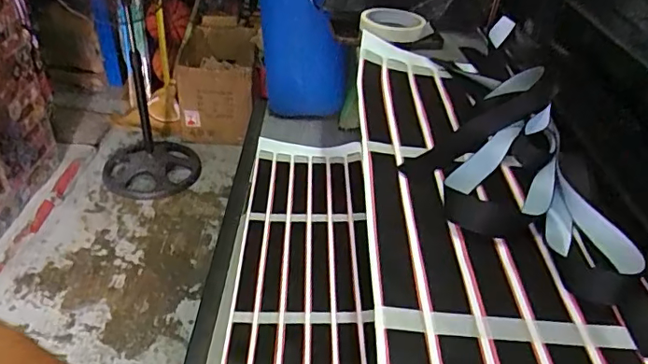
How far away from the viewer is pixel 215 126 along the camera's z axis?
2471 millimetres

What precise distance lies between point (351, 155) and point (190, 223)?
1.222m

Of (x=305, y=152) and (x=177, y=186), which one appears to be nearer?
(x=305, y=152)

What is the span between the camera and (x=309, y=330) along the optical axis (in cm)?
70.2

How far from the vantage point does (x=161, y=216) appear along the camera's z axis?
2074 millimetres

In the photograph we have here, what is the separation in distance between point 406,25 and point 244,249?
1.413ft

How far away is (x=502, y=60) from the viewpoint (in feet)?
2.412

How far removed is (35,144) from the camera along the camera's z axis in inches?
84.05

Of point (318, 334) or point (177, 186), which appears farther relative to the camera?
point (177, 186)

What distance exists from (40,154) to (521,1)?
2.037 metres

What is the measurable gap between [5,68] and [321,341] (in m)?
1.697

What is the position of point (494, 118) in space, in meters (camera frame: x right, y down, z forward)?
(0.173, -0.065, 0.533)

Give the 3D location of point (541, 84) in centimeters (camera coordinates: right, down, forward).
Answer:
(21.5, -9.7, 51.9)

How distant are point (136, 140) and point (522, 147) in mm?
2277

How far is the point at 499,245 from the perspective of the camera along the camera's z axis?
416mm

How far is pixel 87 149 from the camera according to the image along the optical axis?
238.3cm

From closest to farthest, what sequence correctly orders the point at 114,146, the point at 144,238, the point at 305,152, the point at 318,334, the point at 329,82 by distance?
the point at 318,334
the point at 305,152
the point at 329,82
the point at 144,238
the point at 114,146

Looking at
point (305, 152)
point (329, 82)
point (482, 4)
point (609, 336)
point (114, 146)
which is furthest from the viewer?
point (114, 146)

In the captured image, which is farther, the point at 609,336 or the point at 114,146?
the point at 114,146

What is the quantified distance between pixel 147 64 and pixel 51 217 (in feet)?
3.401

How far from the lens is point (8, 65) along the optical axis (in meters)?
1.832

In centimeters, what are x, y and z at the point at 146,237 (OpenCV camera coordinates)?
(-67.8, 21.2, 199.1)

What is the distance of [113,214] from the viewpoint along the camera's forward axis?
2084 mm
